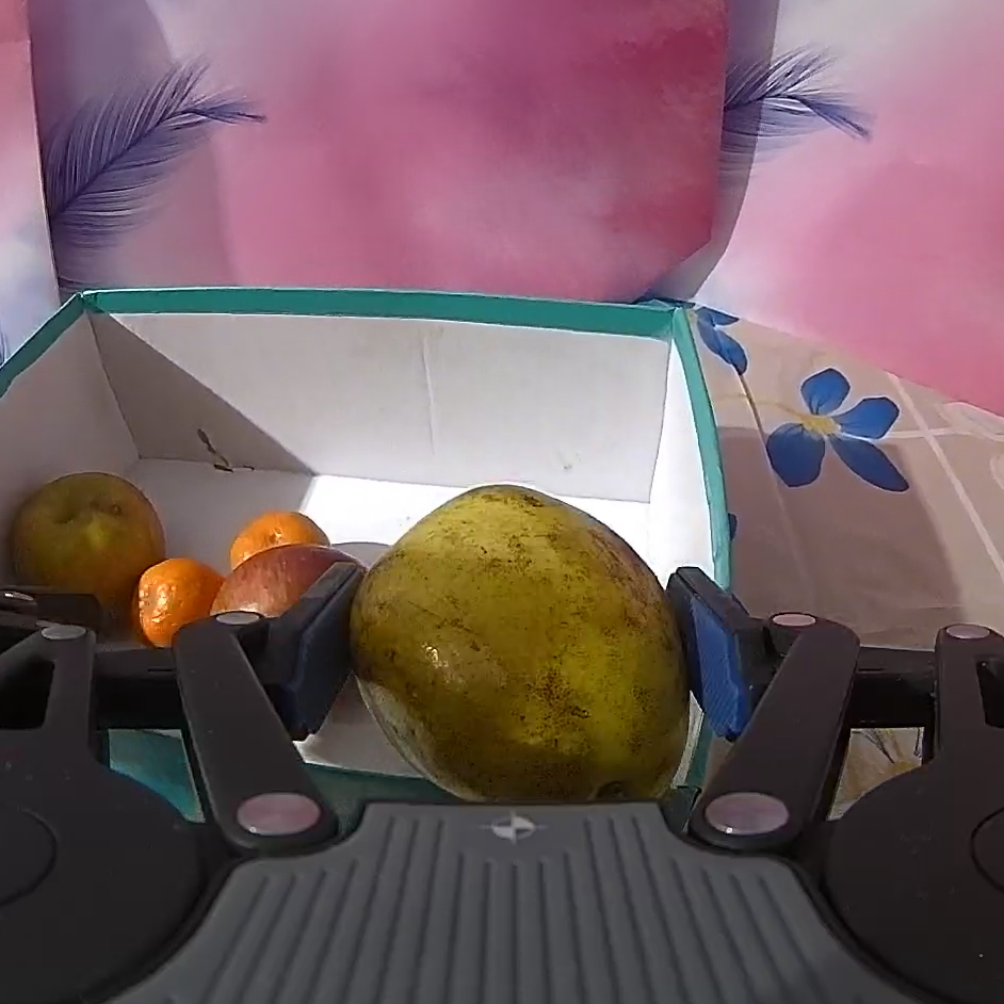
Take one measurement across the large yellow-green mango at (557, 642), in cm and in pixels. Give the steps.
Physical span: about 5.0 cm
Edge pixels: (352, 651), (677, 638)
Span in pixels = sqrt((677 - 352)^2 + (651 - 638)^2) = 325 px
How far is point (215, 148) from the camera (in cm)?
43.2
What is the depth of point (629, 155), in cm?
44.3
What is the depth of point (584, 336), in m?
0.32
